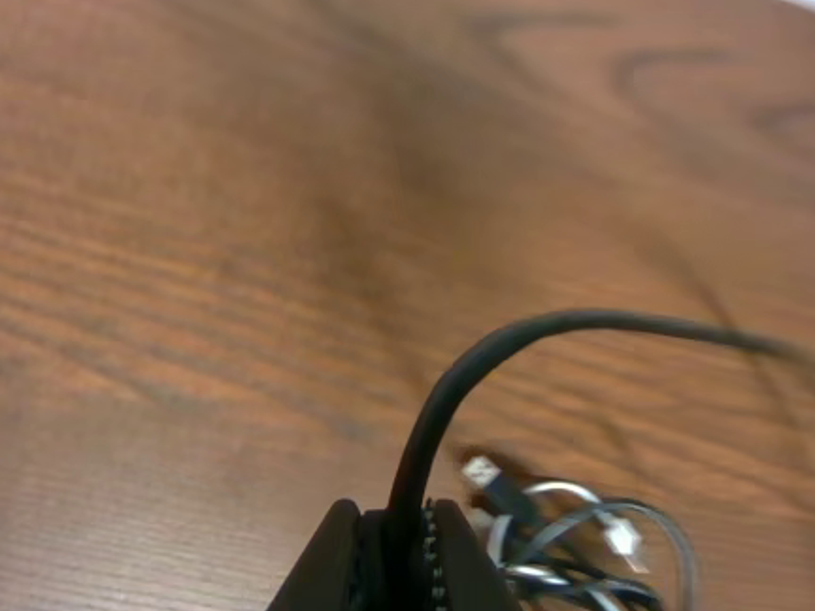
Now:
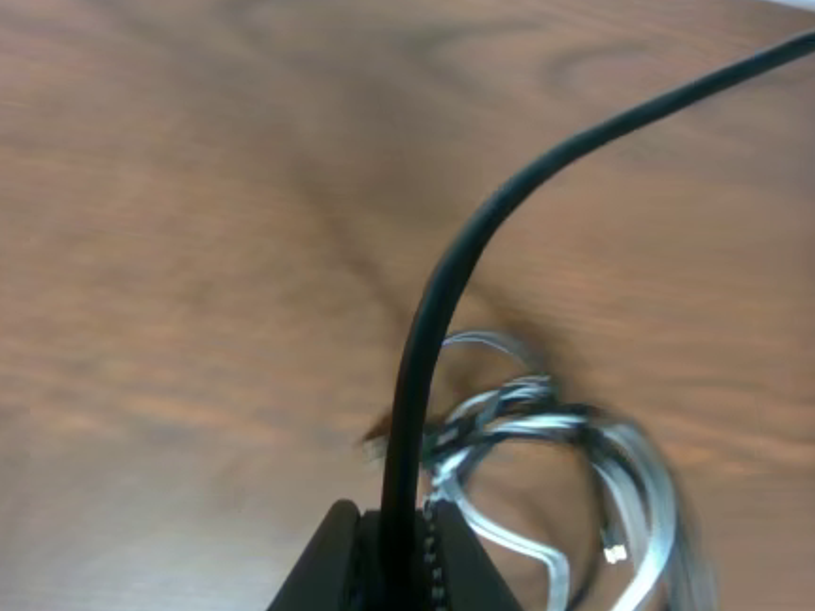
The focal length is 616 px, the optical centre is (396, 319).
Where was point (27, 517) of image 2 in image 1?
[23, 475]
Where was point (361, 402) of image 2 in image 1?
[386, 395]
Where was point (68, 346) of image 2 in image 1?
[87, 299]
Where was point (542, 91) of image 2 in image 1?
[608, 89]
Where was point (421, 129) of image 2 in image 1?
[479, 114]
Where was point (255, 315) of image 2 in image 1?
[286, 289]
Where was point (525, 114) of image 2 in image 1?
[588, 111]
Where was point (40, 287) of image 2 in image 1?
[65, 234]
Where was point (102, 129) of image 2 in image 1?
[148, 78]
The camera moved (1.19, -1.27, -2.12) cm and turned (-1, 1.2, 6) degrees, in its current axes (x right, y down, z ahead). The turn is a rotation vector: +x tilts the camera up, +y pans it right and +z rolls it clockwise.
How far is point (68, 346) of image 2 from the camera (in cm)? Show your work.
Same point in image 1: (87, 299)
Lens distortion: small
With the camera's turn undone = (87, 299) rotated by (1, -1.2, -6) degrees = (70, 321)
Parallax in y = 321 - 346 = -25 px
Pixels from centre = 321 - 319 = 2 px
Depth = (focal length × move down - pixels from centre × move ahead) / parallax = (616 × (-1.27) - 2 × (-2.12)) / (-25) = (-782.32 - (-4.24)) / (-25) = -778.08 / (-25) = 31.1 cm
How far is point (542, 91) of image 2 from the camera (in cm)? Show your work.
Same point in image 1: (608, 89)
Lens distortion: small
With the camera's turn undone = (608, 89) rotated by (1, -1.2, -6) degrees = (569, 58)
Parallax in y = 58 - 91 = -33 px
Pixels from centre = 58 - 319 = -261 px
Depth = (focal length × move down - pixels from centre × move ahead) / parallax = (616 × (-1.27) - (-261) × (-2.12)) / (-33) = (-782.32 - 553.32) / (-33) = -1335.64 / (-33) = 40.5 cm
